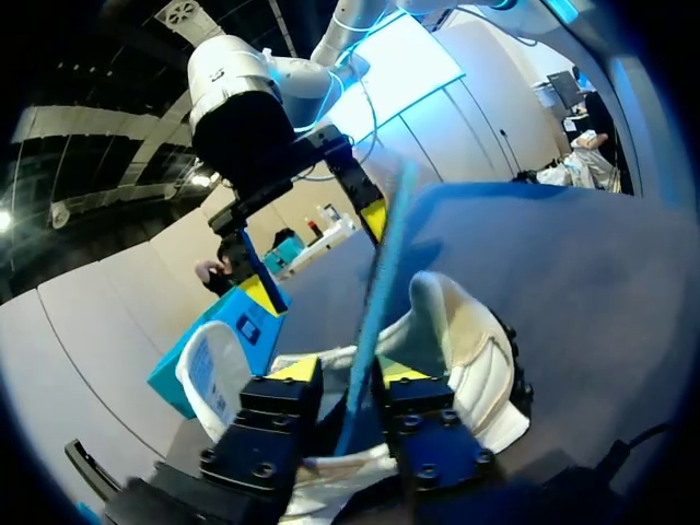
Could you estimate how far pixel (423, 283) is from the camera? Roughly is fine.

10 cm.

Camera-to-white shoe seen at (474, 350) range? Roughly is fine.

8 cm.

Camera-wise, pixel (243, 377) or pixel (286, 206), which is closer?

Pixel (243, 377).

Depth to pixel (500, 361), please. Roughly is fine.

8 cm.

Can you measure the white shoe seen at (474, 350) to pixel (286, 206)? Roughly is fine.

238 cm.

